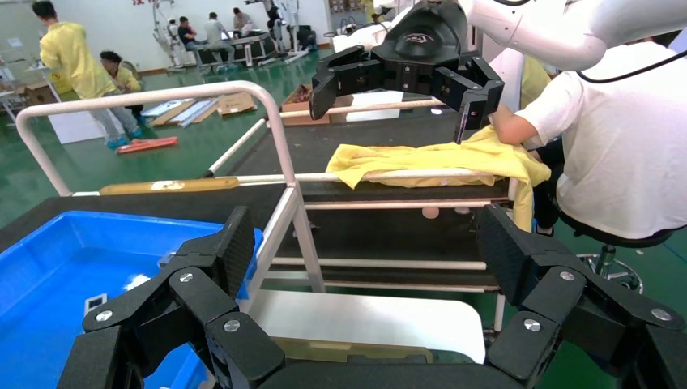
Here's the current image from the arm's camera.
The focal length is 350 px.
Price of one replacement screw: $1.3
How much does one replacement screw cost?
One replacement screw costs $1.3.
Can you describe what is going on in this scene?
A robot gripper is in the foreground, with a metal-framed cart and another robot arm just beyond it. Several people are around the room, some of them seated at a table in the background.
Range to the point at (381, 219)? Round it. Answer in a sentence.
It's roughly 1.8 metres from the lens.
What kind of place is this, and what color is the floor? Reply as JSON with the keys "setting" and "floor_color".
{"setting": "indoor workshop or lab", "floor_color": "green"}
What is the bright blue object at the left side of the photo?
It is a blue plastic tray or bin.
The point at (347, 121) is less than 4.3 metres from camera, true?
yep
What depth does the camera see the yellow cloth at (437, 158) at? Round it. Answer in a sentence.
It's about 1.2 metres away.
